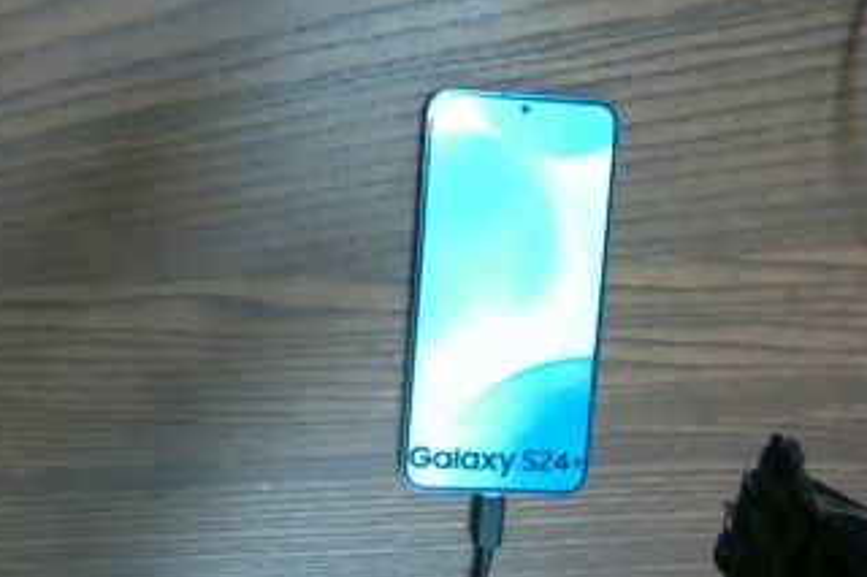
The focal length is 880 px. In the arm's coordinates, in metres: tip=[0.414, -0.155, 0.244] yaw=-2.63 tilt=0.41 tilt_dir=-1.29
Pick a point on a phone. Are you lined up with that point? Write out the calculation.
Phone: at (518, 174)
Going straight down, the gripper lands at: (263, 246)
Gap right in the picture: about 0.098 m
Gap up in the picture: about 0.029 m
Picture right, in the arm's axes = (cos(yaw), sin(yaw)) = (cos(-2.63), sin(-2.63)) = (-0.872, -0.490)
Picture up, in the arm's axes = (-sin(yaw), cos(yaw)) = (0.490, -0.872)
Move = gap right * picture right + gap up * picture up = 0.098 * (-0.872, -0.490) + 0.029 * (0.490, -0.872) = (-0.071, -0.073) m
New position = tip + move = (0.414, -0.155) + (-0.071, -0.073) = (0.343, -0.228) m
Distance to move = sqrt((-0.071)^2 + (-0.073)^2) = 0.102 m
Lined up (within 0.02 m)? 0.102 >= 0.02, so no
